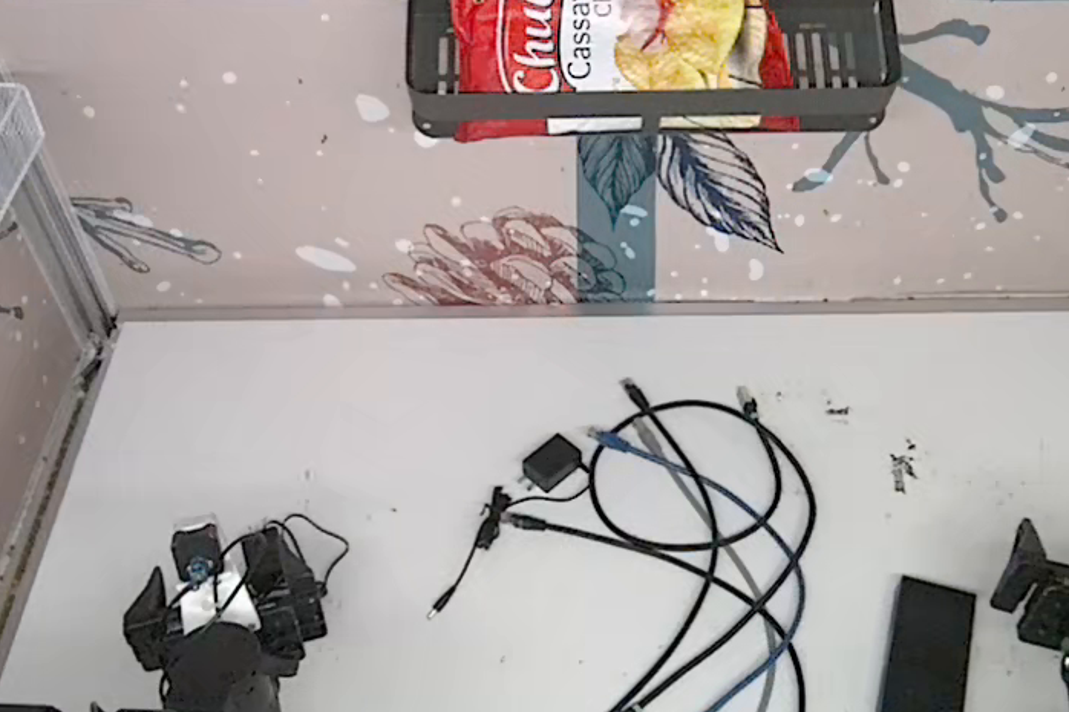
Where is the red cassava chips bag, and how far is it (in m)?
(542, 2), 0.908 m
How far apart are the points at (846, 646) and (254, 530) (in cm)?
54.9
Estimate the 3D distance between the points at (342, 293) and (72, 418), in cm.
32.5
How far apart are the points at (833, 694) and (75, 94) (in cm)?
90.7
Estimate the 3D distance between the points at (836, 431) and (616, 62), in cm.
44.9
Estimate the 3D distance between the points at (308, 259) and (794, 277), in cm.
55.1
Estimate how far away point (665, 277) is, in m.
1.281
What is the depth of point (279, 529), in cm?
103.9
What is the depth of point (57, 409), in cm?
122.1
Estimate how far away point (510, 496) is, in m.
1.077
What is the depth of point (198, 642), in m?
0.721
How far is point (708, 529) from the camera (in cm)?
104.8
